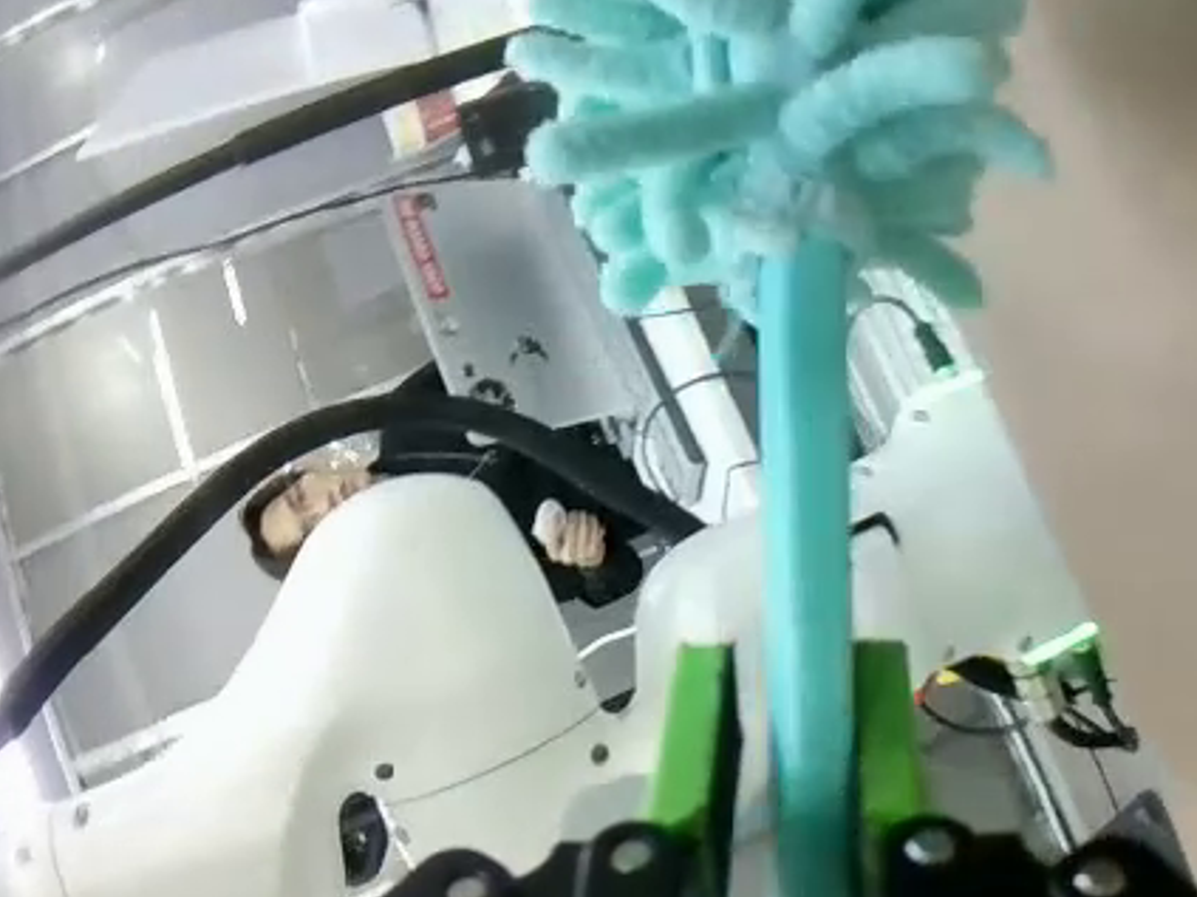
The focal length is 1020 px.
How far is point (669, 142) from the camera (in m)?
0.108
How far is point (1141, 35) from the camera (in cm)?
19.6
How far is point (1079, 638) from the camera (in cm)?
50.5
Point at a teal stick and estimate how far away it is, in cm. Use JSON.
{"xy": [799, 473], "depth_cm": 11.5}
